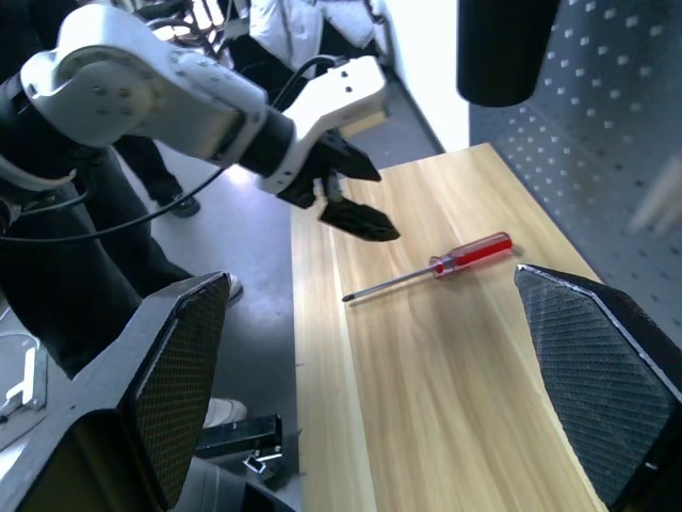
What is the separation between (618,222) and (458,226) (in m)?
0.170

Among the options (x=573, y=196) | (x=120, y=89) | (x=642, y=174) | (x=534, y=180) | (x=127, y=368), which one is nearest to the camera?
(x=127, y=368)

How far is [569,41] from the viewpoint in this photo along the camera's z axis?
1.096 feet

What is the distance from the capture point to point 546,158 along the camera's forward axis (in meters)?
0.436

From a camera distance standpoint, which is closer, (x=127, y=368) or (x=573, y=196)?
(x=127, y=368)

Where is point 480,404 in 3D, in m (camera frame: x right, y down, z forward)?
(0.114, 0.118, 0.325)

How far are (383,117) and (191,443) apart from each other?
27.2cm

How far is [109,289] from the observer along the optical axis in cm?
79.1

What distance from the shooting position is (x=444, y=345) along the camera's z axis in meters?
0.372

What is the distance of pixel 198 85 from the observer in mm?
259

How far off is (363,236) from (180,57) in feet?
0.678

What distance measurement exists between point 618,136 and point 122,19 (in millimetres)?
342

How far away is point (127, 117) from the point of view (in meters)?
0.249

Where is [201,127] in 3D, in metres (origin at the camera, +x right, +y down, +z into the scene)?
(-0.085, -0.082, 0.272)

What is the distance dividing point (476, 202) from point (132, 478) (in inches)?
19.56

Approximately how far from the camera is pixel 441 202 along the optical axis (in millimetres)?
523

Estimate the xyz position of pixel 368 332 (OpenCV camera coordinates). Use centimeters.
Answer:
(3.3, 7.5, 40.3)

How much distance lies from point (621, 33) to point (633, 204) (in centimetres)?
12.0

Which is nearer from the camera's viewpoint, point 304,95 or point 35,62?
point 35,62

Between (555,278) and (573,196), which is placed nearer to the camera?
(555,278)

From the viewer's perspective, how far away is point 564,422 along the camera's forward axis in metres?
0.083

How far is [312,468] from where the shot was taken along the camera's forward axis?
320mm

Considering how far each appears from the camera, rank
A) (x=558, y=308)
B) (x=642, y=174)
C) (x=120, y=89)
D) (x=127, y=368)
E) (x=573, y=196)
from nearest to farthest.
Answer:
(x=127, y=368)
(x=558, y=308)
(x=120, y=89)
(x=642, y=174)
(x=573, y=196)
